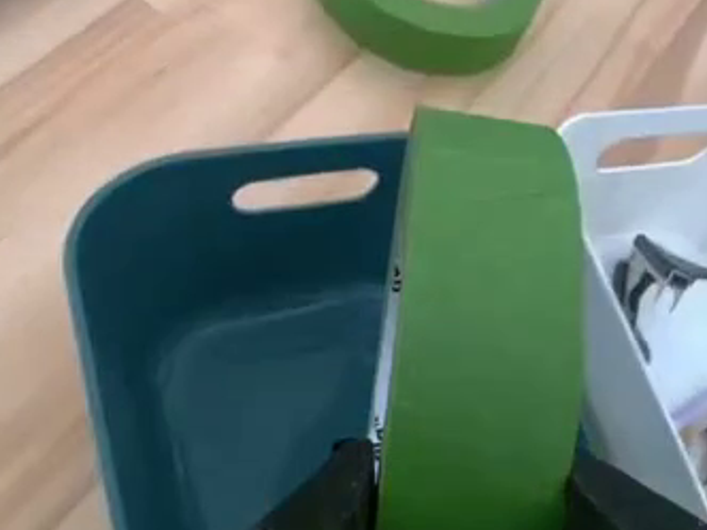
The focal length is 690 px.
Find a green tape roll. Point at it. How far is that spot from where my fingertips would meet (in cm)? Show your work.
Where the fingertips would meet: at (461, 476), depth: about 11.0 cm
Green tape roll: at (431, 37), depth: about 32.2 cm
Forward = object depth - fingertip depth = 32.2 - 11.0 = 21.2 cm
Right of the fingertips: about 0.6 cm
Down from the fingertips: about -16.8 cm
Distance = sqrt(forward^2 + right^2 + down^2) = sqrt(21.2^2 + 0.6^2 + (-16.8)^2) = 27.1 cm
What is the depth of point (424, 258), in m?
0.096
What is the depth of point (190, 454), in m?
0.230
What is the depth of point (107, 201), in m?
0.179
